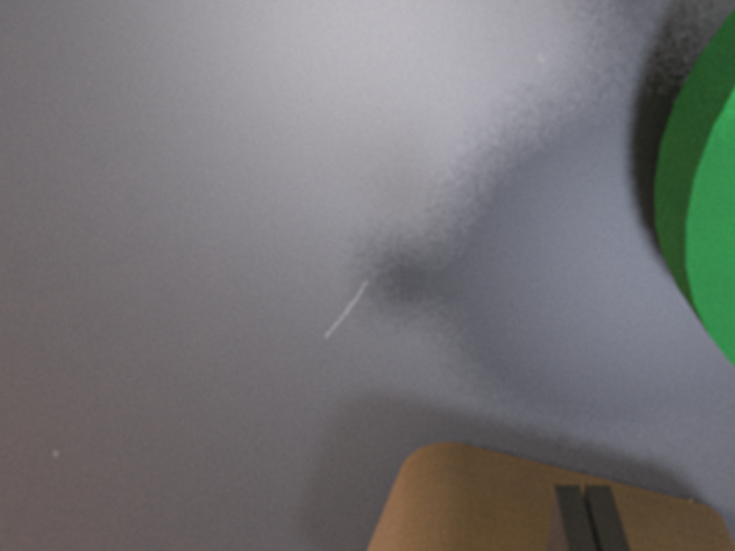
Estimate, in the real 3D scene, the distance from the surface at column 436, row 428 to the surface at column 62, row 248.

about 4.4 inches

how far is it the surface at column 446, row 442 to the surface at column 339, row 168

about 3.5 inches

Based on this photo, what's the distance between the surface at column 403, row 65 and the surface at column 302, row 374?

about 3.5 inches

distance camera the surface at column 339, row 168

about 6.5 inches

Depth of the surface at column 638, row 48 from the viewer?

about 5.7 inches

is the surface at column 62, row 248 closer than 10 inches to the camera

yes

